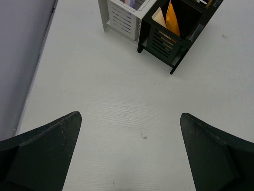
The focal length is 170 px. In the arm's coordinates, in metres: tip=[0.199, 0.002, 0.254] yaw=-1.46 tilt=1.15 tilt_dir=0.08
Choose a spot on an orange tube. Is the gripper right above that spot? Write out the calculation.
Orange tube: at (173, 18)
Where the gripper would land: (128, 132)
Gap right in the image ≈ 0.084 m
Gap up in the image ≈ 0.214 m
Image right, in the arm's axes = (cos(yaw), sin(yaw)) = (cos(-1.46), sin(-1.46)) = (0.111, -0.994)
Image up, in the arm's axes = (-sin(yaw), cos(yaw)) = (0.994, 0.111)
Move = gap right · image right + gap up · image up = 0.084 · (0.111, -0.994) + 0.214 · (0.994, 0.111) = (0.222, -0.060) m
Target = tip + move = (0.199, 0.002) + (0.222, -0.060) = (0.421, -0.058) m
Distance to move = √(0.222² + (-0.060)²) = 0.230 m
Lined up (within 0.02 m)? 0.230 ≥ 0.02, so no
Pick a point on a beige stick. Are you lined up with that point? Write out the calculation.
Beige stick: at (159, 17)
Where the gripper would land: (128, 132)
Gap right in the image ≈ 0.054 m
Gap up in the image ≈ 0.207 m
Image right, in the arm's axes = (cos(yaw), sin(yaw)) = (cos(-1.46), sin(-1.46)) = (0.111, -0.994)
Image up, in the arm's axes = (-sin(yaw), cos(yaw)) = (0.994, 0.111)
Move = gap right · image right + gap up · image up = 0.054 · (0.111, -0.994) + 0.207 · (0.994, 0.111) = (0.212, -0.031) m
Target = tip + move = (0.199, 0.002) + (0.212, -0.031) = (0.411, -0.029) m
Distance to move = √(0.212² + (-0.031)²) = 0.214 m
Lined up (within 0.02 m)? 0.214 ≥ 0.02, so no
